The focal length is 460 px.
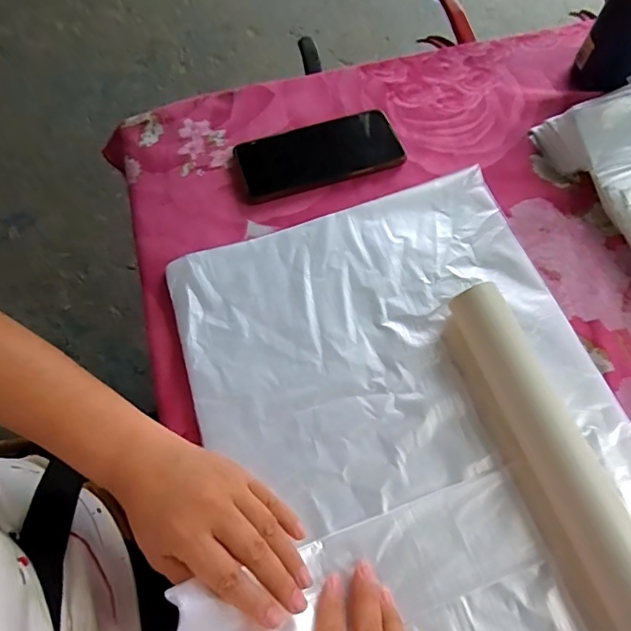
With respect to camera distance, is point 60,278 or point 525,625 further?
point 60,278

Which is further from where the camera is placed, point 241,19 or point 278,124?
point 241,19

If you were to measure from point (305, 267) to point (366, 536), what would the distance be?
217mm

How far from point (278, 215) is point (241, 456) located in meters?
0.224

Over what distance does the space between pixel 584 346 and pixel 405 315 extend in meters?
0.145

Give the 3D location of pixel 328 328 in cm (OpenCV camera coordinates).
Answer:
(1.1, 1.0, 38.3)

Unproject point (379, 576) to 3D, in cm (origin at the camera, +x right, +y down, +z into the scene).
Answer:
(4.2, 17.2, 30.5)

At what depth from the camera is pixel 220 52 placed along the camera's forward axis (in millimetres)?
1394

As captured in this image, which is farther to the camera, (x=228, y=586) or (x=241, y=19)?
(x=241, y=19)

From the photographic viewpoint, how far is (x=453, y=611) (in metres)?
0.297

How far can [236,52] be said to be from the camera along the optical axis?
1.403 m

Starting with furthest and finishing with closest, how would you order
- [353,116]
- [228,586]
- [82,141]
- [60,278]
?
[82,141] → [60,278] → [353,116] → [228,586]

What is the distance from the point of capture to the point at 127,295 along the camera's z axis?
41.24 inches

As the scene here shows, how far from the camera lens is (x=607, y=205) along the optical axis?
1.355 ft

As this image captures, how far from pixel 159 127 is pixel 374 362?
0.339 metres

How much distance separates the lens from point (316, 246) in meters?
0.416

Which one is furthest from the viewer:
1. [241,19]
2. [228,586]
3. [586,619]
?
[241,19]

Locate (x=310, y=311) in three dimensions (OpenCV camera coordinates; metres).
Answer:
(-0.005, -0.003, 0.388)

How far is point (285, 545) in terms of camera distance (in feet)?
0.930

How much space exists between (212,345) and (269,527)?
0.509ft

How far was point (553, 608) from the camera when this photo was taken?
296 millimetres

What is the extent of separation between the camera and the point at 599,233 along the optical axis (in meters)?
0.418

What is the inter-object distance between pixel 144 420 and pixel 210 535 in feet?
0.309
